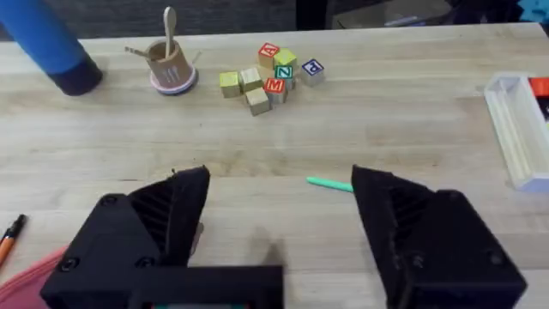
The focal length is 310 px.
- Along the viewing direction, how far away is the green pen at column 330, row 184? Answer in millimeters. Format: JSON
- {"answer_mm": 450}
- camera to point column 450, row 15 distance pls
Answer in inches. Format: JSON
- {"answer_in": 73.4}
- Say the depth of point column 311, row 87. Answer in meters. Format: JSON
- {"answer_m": 0.549}
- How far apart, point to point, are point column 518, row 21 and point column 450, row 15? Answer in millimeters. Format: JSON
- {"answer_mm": 339}
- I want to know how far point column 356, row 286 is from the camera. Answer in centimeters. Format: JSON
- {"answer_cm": 38.9}
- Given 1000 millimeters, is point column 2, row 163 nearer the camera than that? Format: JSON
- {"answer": true}
